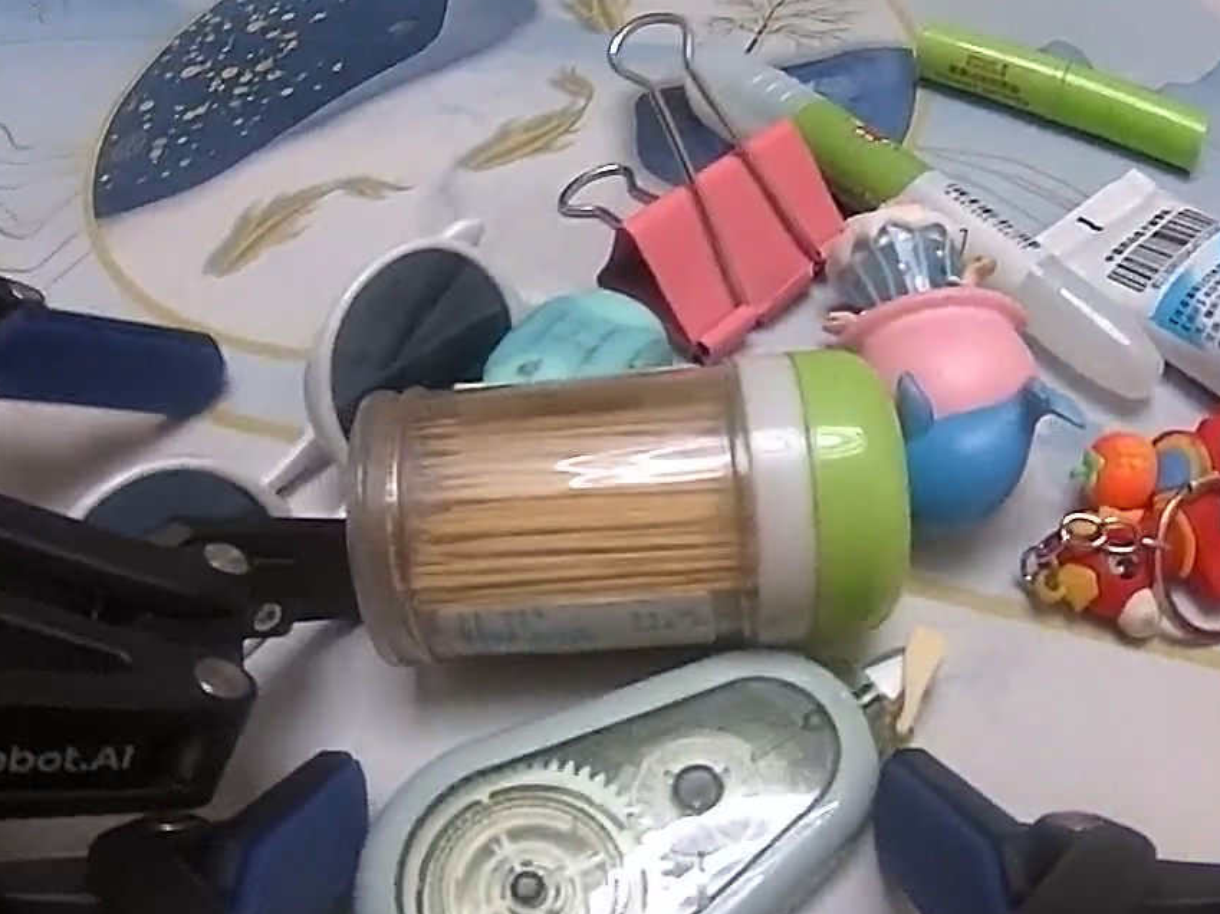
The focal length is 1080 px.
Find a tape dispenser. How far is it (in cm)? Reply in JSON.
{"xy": [614, 884], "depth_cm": 14.7}
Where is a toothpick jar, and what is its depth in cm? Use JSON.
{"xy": [622, 516], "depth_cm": 15.1}
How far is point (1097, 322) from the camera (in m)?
0.201
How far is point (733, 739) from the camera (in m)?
0.158
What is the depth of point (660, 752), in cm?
15.8
